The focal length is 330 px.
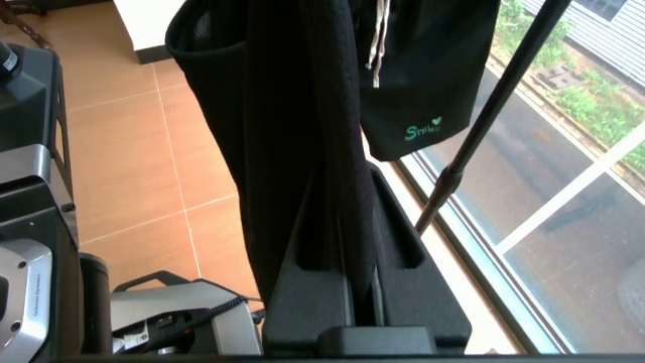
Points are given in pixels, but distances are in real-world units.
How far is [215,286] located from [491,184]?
1074 millimetres

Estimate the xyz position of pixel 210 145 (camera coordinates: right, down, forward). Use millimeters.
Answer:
(-516, -174, 1493)

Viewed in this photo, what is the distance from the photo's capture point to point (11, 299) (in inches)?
11.52

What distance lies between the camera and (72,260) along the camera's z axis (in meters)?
0.36

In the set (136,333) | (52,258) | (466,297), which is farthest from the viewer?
(466,297)

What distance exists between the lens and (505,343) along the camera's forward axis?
1113 mm

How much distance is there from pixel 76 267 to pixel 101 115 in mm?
1508

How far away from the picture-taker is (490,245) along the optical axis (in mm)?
1263

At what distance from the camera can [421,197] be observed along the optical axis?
55.37 inches

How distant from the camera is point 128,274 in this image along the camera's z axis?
1.16 metres

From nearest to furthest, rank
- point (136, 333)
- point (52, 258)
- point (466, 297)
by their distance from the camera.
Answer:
1. point (52, 258)
2. point (136, 333)
3. point (466, 297)

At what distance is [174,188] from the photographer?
1364 mm

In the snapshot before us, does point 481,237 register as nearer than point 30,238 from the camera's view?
No

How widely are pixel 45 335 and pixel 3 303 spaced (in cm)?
5.0

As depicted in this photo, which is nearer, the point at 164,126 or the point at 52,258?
the point at 52,258

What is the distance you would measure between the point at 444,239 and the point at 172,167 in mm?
1194

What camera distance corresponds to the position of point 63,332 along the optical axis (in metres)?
0.31

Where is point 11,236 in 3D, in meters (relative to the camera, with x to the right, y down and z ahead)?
(-0.332, 0.056, 0.340)

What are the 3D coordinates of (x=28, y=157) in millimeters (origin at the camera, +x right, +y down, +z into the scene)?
(-338, -30, 367)

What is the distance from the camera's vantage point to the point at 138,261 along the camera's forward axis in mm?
1187

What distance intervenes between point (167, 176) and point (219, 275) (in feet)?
1.68

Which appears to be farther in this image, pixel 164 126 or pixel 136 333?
pixel 164 126

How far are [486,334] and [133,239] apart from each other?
1338 millimetres
